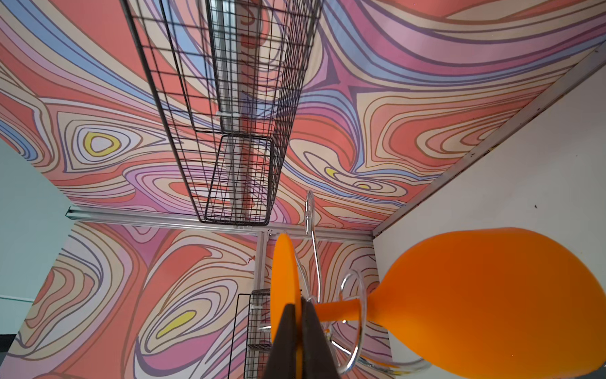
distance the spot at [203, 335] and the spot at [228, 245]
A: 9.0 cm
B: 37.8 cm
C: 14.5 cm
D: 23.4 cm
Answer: D
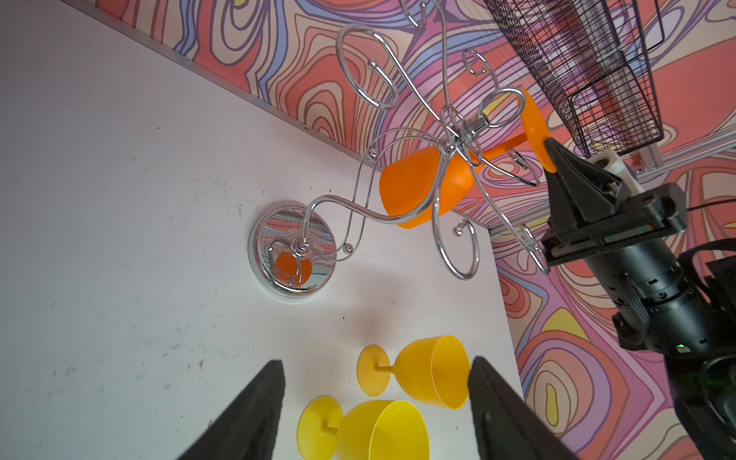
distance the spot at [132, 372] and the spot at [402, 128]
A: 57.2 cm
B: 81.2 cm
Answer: A
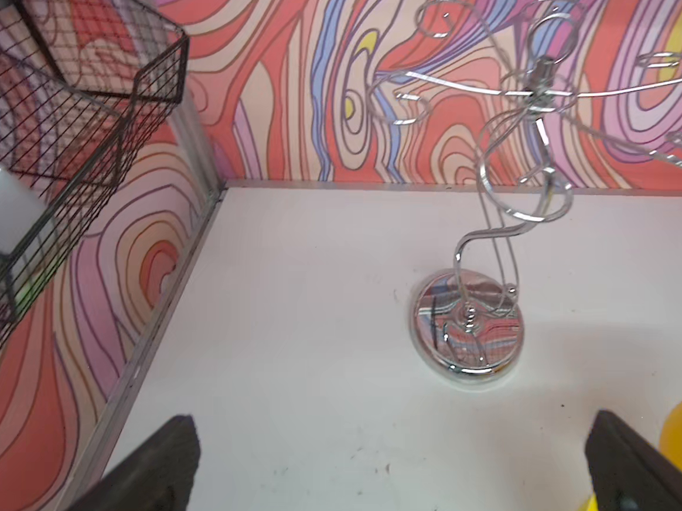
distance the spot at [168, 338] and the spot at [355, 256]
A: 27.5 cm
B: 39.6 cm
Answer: A
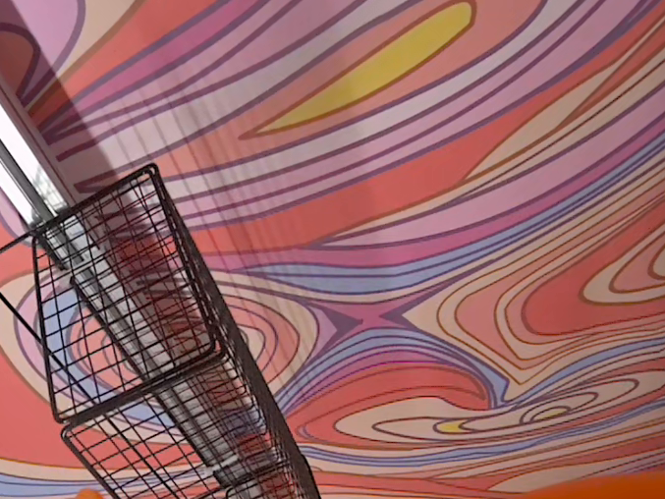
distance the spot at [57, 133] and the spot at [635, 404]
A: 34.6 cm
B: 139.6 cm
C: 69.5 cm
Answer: C
